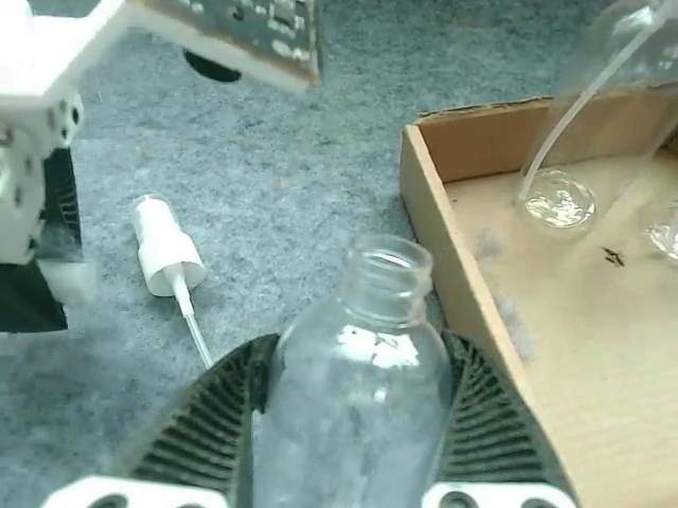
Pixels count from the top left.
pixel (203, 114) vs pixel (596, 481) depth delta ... 9.5 centimeters
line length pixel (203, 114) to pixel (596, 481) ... 24.0 centimeters
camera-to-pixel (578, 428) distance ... 17.0 centimeters
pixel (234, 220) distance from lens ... 21.9 centimeters
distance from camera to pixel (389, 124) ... 25.4 centimeters
